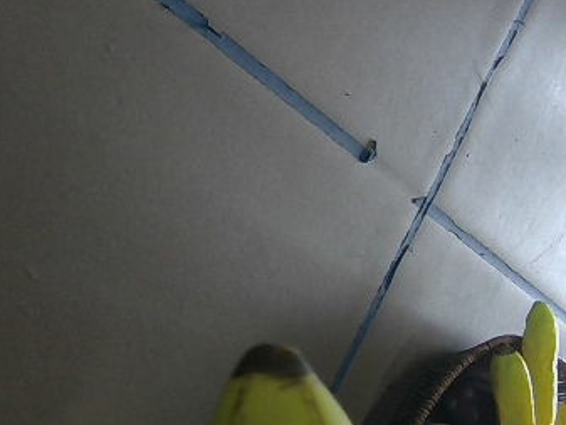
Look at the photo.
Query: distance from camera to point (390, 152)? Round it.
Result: 58 centimetres.
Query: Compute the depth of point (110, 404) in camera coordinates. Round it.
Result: 47 centimetres.
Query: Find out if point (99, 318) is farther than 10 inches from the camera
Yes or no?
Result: Yes.
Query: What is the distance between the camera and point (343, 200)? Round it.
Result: 56 centimetres.
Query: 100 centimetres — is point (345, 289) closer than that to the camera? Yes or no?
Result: Yes.
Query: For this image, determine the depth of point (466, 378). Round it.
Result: 68 centimetres.
